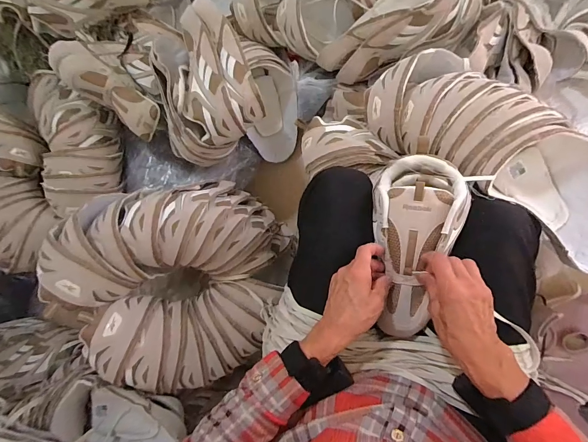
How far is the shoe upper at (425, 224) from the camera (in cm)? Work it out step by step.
Opposite edges: (445, 160), (381, 331)
Actual size ≈ 24.9 cm
Size in pixels = sqrt((445 - 381)^2 + (331 - 160)^2) = 183 px
Focal length ≈ 310 px
Depth = focal length * actual size / size in pixels = 310 * 24.9 / 183 = 42.2 cm
